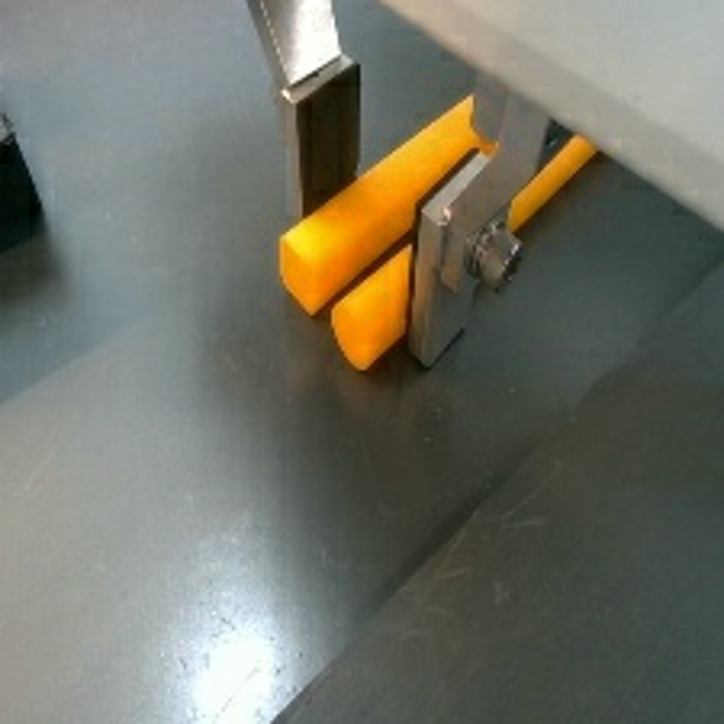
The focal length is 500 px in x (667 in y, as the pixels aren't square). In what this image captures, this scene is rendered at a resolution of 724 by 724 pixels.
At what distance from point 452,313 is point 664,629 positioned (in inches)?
2.93

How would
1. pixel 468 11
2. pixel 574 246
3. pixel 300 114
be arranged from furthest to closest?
pixel 574 246
pixel 300 114
pixel 468 11

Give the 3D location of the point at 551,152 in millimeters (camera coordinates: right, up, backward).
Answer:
(37, 31, -99)

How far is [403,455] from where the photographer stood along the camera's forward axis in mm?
127

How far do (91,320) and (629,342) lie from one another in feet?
0.512

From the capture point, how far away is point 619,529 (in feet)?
0.286

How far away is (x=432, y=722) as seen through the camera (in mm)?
74

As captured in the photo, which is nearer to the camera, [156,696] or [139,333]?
[156,696]

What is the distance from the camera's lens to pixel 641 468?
0.096m

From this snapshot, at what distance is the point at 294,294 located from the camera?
14.1 centimetres

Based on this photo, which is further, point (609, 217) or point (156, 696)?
point (609, 217)

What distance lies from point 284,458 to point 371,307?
0.038 metres

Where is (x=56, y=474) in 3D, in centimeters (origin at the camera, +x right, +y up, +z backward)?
(-7.4, -2.0, -11.9)

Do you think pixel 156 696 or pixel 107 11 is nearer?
pixel 156 696

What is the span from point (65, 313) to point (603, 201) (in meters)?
0.177

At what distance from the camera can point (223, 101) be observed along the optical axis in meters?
0.196

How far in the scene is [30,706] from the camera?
3.78 inches

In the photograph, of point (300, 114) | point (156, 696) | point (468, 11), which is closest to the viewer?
point (468, 11)

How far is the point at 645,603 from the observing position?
0.074m

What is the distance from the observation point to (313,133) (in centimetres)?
13.8

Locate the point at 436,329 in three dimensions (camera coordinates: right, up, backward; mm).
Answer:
(19, 6, -130)

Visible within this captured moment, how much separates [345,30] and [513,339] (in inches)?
5.64

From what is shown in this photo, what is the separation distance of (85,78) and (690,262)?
0.753ft
